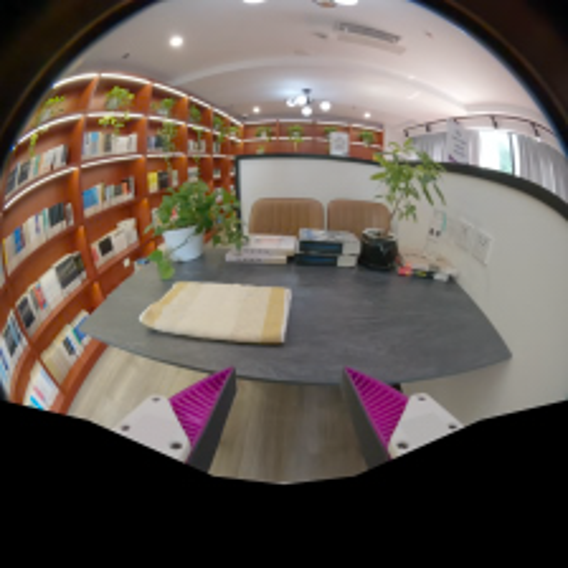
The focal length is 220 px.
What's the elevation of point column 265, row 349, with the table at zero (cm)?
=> 0.0 centimeters
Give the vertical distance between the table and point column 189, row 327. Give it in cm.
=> 1.8 centimeters
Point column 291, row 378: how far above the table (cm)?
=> 0.0 centimeters
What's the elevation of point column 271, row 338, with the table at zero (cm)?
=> 1.6 centimeters
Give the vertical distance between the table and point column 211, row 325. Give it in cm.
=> 1.7 centimeters
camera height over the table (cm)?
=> 31.1 centimeters
